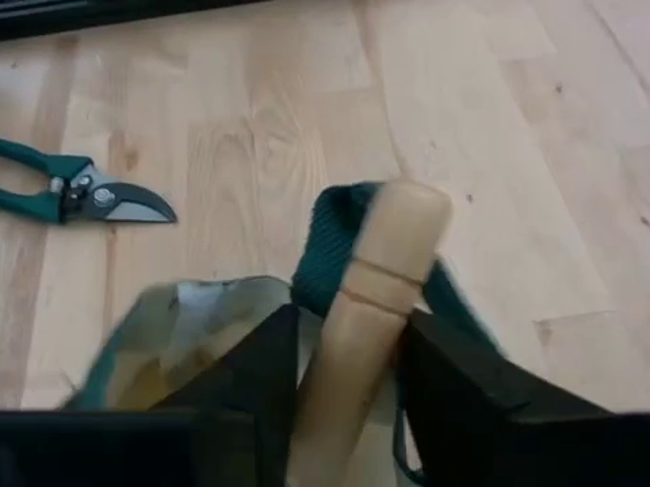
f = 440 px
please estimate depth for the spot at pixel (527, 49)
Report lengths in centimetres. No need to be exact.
34
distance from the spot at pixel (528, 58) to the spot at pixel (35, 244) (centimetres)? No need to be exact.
37
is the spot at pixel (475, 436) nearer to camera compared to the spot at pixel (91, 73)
yes
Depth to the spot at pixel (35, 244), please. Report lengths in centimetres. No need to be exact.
27
